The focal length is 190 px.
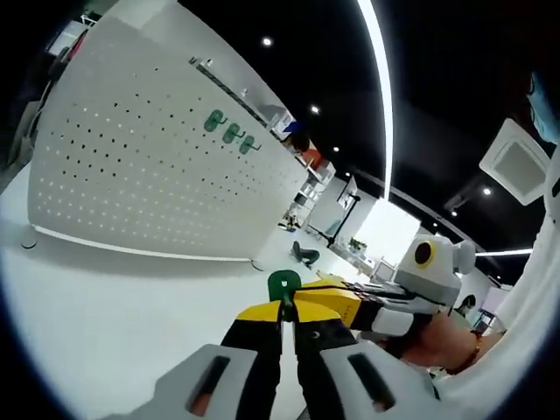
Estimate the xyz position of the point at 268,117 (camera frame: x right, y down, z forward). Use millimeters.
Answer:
(-273, -1618, 2801)

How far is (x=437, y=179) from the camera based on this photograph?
2.797m

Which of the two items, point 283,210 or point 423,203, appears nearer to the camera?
point 283,210

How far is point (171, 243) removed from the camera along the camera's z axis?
36.4 centimetres

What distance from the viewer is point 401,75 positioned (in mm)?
1442

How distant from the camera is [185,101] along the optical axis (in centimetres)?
23.8

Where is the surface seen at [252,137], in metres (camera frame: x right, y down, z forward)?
(-0.071, -0.170, 0.384)

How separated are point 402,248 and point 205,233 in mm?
5711

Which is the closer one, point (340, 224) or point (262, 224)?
point (262, 224)

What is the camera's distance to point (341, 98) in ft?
8.712

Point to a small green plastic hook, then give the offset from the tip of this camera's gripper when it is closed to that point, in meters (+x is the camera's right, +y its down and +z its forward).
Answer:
(284, 284), offset (0.003, 0.000, 0.002)

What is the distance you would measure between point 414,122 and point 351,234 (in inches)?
150.99

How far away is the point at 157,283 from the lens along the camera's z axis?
0.276m

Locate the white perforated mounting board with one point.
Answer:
(148,166)

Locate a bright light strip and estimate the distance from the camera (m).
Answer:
[382,78], 1.293 m

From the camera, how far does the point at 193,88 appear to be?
0.763ft

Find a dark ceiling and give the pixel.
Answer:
(437, 96)

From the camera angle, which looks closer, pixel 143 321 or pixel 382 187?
pixel 143 321

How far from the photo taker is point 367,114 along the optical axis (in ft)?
8.754

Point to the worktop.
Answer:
(113,316)

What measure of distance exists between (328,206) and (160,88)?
18.023 ft

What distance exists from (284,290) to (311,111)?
13.549ft
